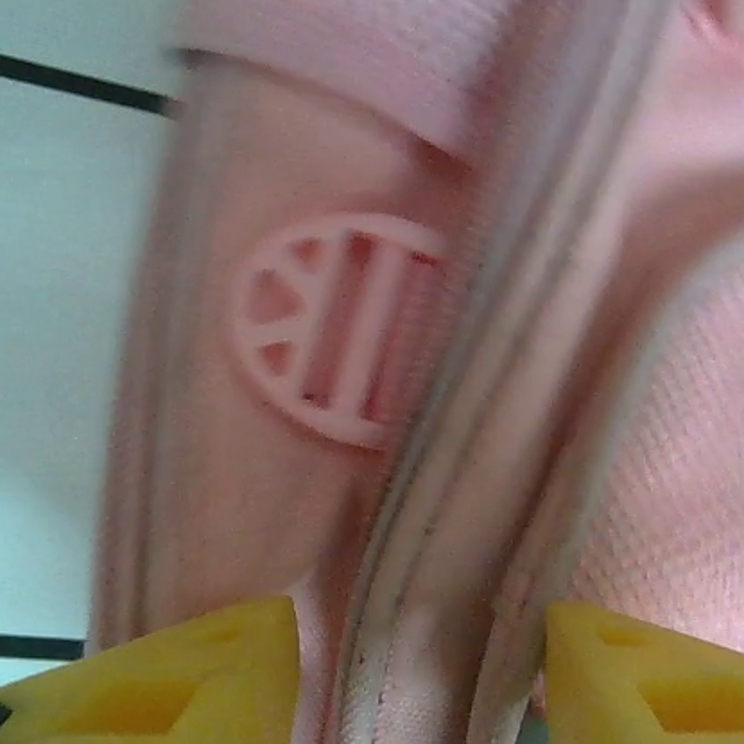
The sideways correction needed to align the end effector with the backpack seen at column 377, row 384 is 0.005 metres left.
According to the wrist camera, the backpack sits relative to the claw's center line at 0.025 metres up.
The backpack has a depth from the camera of 0.103 metres.
